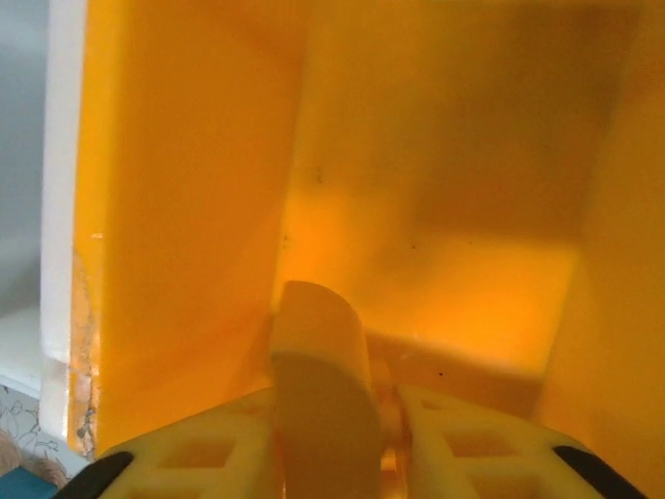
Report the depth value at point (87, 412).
Approximately 90 mm.
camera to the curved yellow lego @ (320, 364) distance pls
Approximately 69 mm.
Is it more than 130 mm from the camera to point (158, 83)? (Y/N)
N.
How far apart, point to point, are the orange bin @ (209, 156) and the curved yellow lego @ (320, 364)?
Approximately 64 mm.
